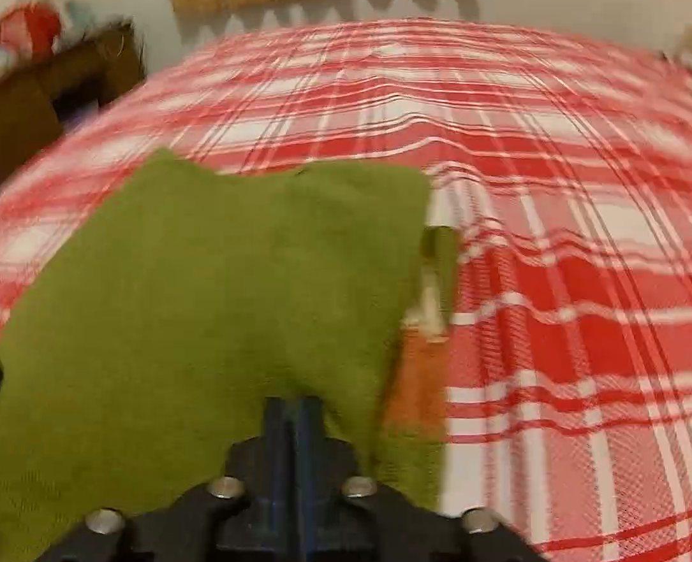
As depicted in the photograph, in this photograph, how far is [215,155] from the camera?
34.3 cm

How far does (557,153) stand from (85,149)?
1.799ft

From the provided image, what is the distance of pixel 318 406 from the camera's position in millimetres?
111

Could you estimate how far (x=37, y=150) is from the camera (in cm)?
122.1

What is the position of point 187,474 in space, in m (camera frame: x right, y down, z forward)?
(-0.051, 0.064, 0.110)

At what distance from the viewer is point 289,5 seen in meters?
1.676

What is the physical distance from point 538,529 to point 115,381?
16.8cm

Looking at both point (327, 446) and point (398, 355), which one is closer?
point (327, 446)

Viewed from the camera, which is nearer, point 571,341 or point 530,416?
point 530,416

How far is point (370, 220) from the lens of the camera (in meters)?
0.186

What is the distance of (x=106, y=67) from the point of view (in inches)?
62.21

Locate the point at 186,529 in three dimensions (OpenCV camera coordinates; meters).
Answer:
(-0.029, 0.047, 0.058)

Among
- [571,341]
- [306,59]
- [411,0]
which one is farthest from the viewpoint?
[411,0]

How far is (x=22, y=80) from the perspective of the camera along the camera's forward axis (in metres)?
1.055

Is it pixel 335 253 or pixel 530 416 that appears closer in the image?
pixel 530 416

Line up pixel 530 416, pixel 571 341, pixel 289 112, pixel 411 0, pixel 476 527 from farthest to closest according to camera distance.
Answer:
pixel 411 0 > pixel 289 112 > pixel 571 341 > pixel 530 416 > pixel 476 527

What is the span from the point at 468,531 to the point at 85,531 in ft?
0.247

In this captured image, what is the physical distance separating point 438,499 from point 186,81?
0.745 meters

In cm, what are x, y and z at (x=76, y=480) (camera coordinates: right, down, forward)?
(-9.5, 7.1, 10.2)

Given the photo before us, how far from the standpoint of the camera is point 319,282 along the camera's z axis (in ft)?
0.528

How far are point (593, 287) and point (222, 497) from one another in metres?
0.210

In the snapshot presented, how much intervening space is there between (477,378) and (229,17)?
7.431ft

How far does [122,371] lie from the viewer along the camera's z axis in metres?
0.131
